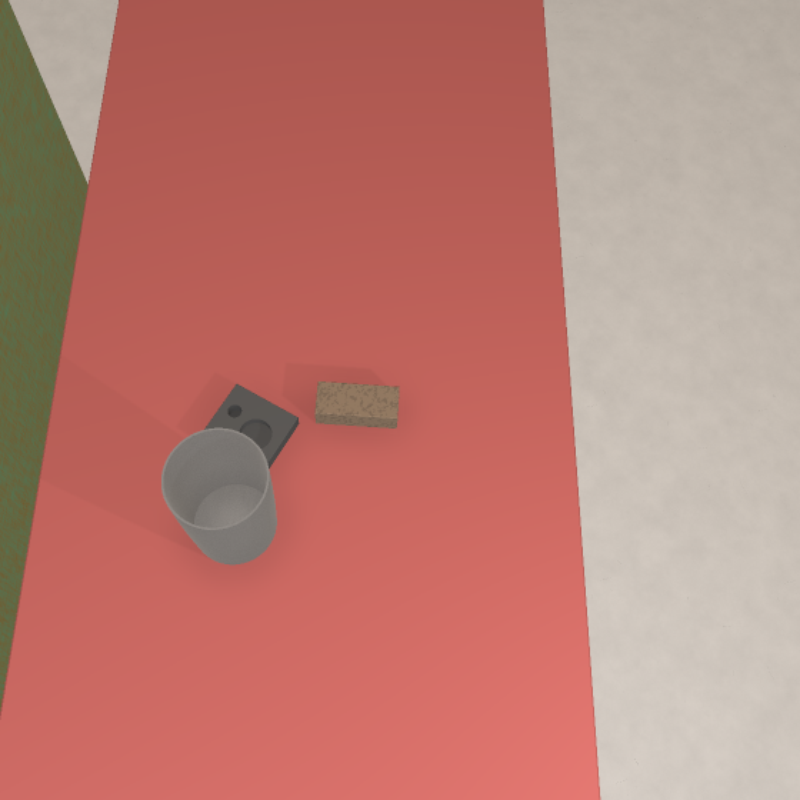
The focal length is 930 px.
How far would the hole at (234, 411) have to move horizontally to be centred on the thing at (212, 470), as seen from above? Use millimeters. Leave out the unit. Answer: 120
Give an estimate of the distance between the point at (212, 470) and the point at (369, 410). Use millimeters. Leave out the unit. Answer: 179
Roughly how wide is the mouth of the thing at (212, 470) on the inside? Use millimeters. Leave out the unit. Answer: 93
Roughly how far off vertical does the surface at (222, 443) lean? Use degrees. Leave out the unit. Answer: 1
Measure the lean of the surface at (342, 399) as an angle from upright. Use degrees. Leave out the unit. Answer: 90
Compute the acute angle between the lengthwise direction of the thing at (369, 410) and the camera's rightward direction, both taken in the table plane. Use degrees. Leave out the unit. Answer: 3
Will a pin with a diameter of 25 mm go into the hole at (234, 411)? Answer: Nope.
